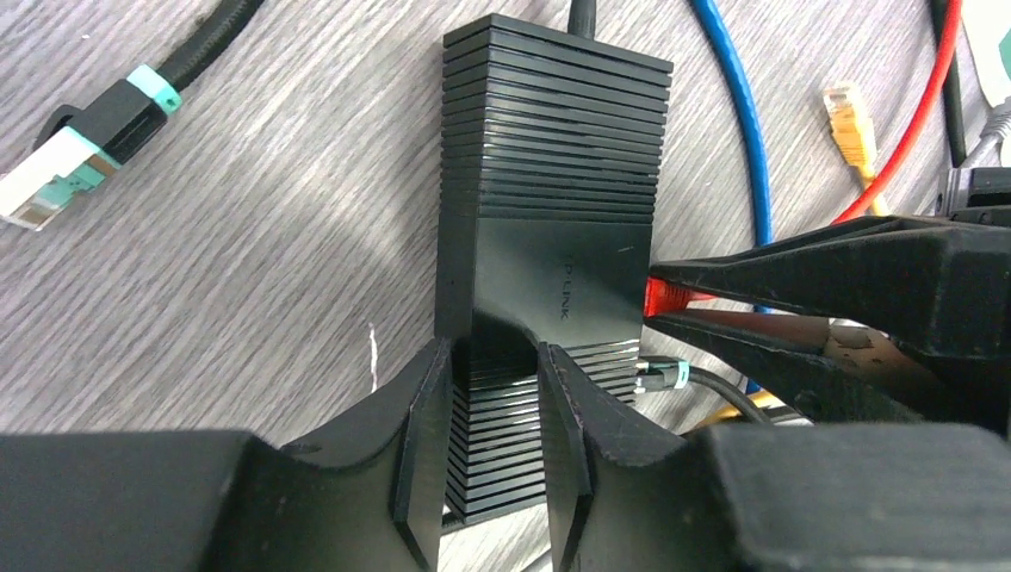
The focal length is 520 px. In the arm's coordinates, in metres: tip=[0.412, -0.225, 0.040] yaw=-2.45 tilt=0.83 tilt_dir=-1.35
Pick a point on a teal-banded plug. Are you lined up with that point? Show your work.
Teal-banded plug: pixel (99, 134)
Where the gripper would land, going straight down: (494, 350)
Gap right in the image ≈ -0.089 m
Gap up in the image ≈ 0.056 m
Image right, in the arm's axes = (cos(yaw), sin(yaw)) = (cos(-2.45), sin(-2.45)) = (-0.770, -0.638)
Image up, in the arm's axes = (-sin(yaw), cos(yaw)) = (0.638, -0.770)
Move = gap right · image right + gap up · image up = -0.089 · (-0.770, -0.638) + 0.056 · (0.638, -0.770) = (0.104, 0.014) m
New position = tip + move = (0.412, -0.225) + (0.104, 0.014) = (0.516, -0.211) m
Distance to move = √(0.104² + 0.014²) = 0.105 m
Lined up (within 0.02 m)? 0.105 ≥ 0.02, so no
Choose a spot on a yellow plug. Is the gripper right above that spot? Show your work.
Yellow plug: pixel (851, 122)
Where the gripper would land, going straight down: (494, 350)
Gap right in the image ≈ 0.177 m
Gap up in the image ≈ 0.079 m
Image right, in the arm's axes = (cos(yaw), sin(yaw)) = (cos(-2.45), sin(-2.45)) = (-0.770, -0.638)
Image up, in the arm's axes = (-sin(yaw), cos(yaw)) = (0.638, -0.770)
Move = gap right · image right + gap up · image up = 0.177 · (-0.770, -0.638) + 0.079 · (0.638, -0.770) = (-0.086, -0.174) m
New position = tip + move = (0.412, -0.225) + (-0.086, -0.174) = (0.326, -0.399) m
Distance to move = √((-0.086)² + (-0.174)²) = 0.194 m
Lined up (within 0.02 m)? 0.194 ≥ 0.02, so no
